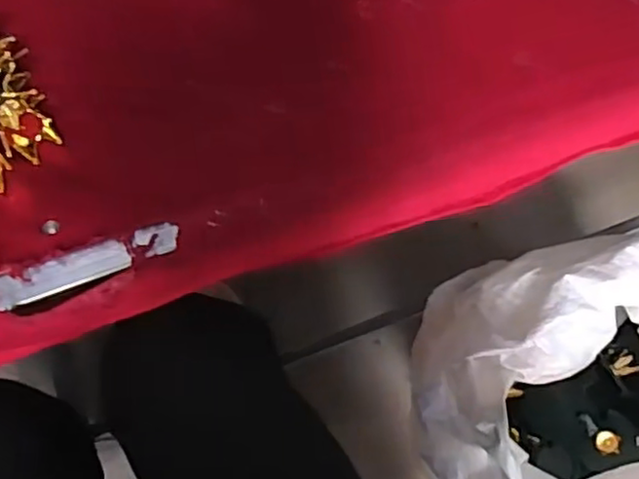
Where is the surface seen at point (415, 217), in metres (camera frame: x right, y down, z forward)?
(0.065, -0.015, 0.449)

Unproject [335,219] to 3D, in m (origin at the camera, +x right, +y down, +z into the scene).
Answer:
(0.010, -0.013, 0.411)

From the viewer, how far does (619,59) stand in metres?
0.402

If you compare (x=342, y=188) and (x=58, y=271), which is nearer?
(x=58, y=271)

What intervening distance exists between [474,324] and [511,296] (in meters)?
0.046

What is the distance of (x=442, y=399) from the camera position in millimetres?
641

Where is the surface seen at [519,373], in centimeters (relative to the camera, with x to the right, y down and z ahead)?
(19.8, 13.2, 64.9)

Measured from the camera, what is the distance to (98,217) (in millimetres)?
349

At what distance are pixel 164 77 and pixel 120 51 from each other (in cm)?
3.2

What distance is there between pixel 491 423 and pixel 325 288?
47.8 cm

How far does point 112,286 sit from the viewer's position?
0.331 metres

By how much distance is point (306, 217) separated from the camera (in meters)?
0.391

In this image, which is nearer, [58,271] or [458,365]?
[58,271]

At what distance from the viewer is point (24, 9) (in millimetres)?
377

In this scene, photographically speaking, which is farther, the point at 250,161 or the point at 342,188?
the point at 342,188

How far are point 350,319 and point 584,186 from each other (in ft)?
1.511

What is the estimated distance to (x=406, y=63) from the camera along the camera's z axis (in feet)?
1.280

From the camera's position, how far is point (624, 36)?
15.60 inches

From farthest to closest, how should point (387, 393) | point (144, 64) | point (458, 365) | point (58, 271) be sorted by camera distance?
point (387, 393) → point (458, 365) → point (144, 64) → point (58, 271)

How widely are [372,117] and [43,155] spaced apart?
0.185m

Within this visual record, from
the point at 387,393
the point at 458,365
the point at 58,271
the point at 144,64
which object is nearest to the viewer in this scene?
the point at 58,271

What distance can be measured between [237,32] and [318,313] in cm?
69.0

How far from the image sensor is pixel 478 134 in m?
0.406
